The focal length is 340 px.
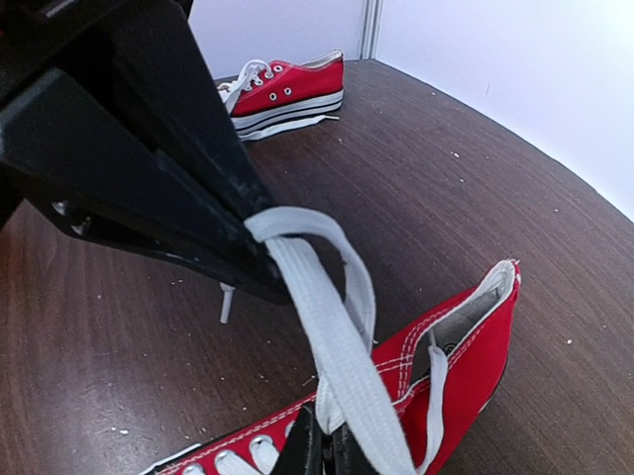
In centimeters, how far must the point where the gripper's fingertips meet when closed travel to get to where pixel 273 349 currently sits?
10.6

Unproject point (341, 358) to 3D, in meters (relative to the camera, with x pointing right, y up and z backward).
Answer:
(0.004, -0.025, -0.066)

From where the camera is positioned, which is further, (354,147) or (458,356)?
(354,147)

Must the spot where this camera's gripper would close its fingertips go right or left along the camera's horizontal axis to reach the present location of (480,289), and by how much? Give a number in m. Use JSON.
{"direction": "right", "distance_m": 0.076}

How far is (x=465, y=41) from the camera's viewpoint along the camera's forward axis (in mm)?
486

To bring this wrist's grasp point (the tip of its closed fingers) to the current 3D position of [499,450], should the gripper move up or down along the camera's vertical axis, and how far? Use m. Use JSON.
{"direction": "down", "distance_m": 0.072}

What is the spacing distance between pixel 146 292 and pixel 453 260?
0.765ft

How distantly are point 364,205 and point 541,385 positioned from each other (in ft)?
0.676

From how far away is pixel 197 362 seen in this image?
18.1 centimetres

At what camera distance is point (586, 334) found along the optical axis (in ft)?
0.676

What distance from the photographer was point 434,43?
541 millimetres

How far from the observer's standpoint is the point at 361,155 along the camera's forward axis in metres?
0.353

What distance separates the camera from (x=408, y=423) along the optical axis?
12.1cm

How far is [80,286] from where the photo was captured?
0.207 meters

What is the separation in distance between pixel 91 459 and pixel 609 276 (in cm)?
44.8

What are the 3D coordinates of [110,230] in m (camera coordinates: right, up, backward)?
(-0.060, 0.002, -0.082)

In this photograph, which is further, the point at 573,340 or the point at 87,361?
the point at 573,340

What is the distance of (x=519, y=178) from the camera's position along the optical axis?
0.358 m

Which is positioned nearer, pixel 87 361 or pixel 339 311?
pixel 339 311

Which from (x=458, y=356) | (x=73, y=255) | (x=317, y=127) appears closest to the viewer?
(x=458, y=356)

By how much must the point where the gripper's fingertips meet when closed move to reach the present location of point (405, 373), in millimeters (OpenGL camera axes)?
(32, -2, -34)

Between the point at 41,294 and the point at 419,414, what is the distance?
0.888 feet

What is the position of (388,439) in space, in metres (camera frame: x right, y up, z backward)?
(0.014, -0.043, -0.061)

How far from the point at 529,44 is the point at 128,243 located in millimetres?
568

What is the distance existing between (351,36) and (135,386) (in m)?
0.738

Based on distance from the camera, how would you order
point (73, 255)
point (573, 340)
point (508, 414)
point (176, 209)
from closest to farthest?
point (176, 209), point (508, 414), point (573, 340), point (73, 255)

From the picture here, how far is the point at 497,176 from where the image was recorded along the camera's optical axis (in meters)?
0.353
